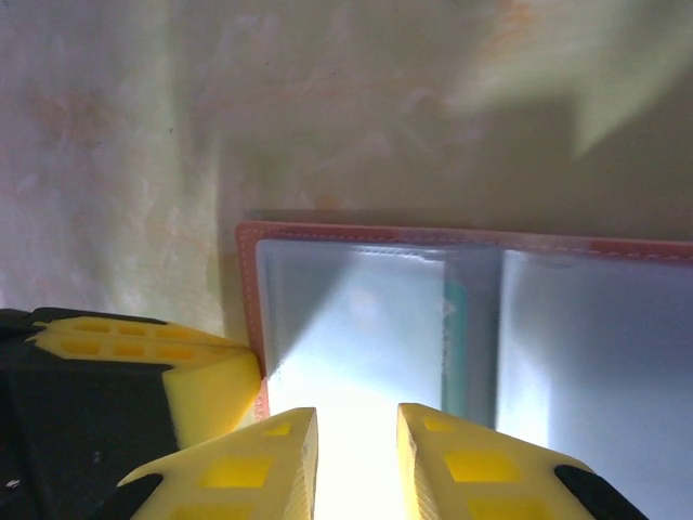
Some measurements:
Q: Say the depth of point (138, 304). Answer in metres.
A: 0.188
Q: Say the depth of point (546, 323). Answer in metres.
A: 0.082
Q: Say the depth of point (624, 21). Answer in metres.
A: 0.077
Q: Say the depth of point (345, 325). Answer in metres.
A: 0.111
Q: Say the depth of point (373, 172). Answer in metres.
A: 0.111
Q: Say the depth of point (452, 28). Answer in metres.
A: 0.093
